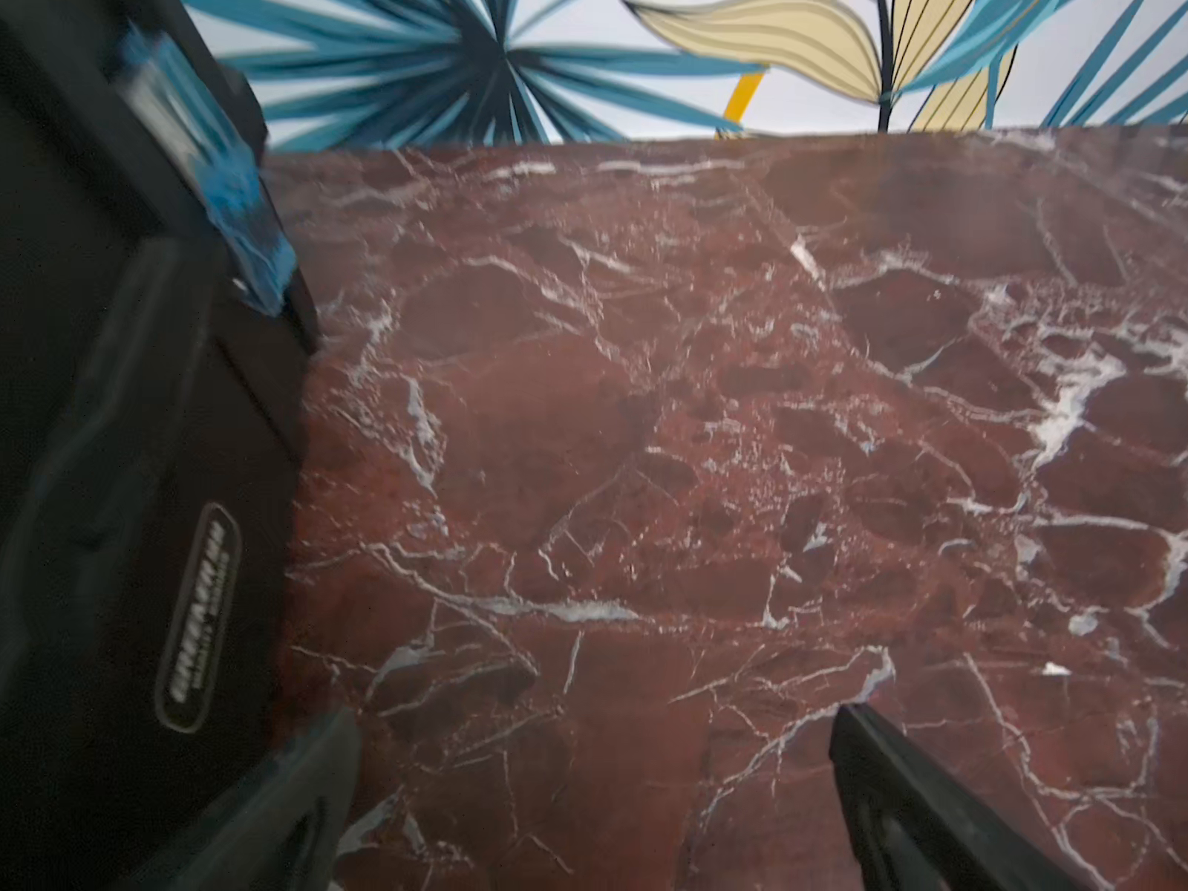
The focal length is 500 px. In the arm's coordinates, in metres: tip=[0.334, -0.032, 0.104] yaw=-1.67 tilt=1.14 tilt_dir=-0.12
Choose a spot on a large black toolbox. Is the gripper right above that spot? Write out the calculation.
Large black toolbox: pixel (96, 443)
Spot straight below the gripper: (577, 786)
Error right in the picture: about -0.104 m
Error up in the picture: about 0.044 m
Picture right, in the arm's axes = (cos(yaw), sin(yaw)) = (cos(-1.67), sin(-1.67)) = (-0.099, -0.995)
Picture up, in the arm's axes = (-sin(yaw), cos(yaw)) = (0.995, -0.099)
Move = error right * picture right + error up * picture up = -0.104 * (-0.099, -0.995) + 0.044 * (0.995, -0.099) = (0.054, 0.099) m
New position = tip + move = (0.334, -0.032) + (0.054, 0.099) = (0.388, 0.067) m
Length of the move = sqrt(0.054^2 + 0.099^2) = 0.113 m
Lined up (within 0.02 m)? 0.113 >= 0.02, so no
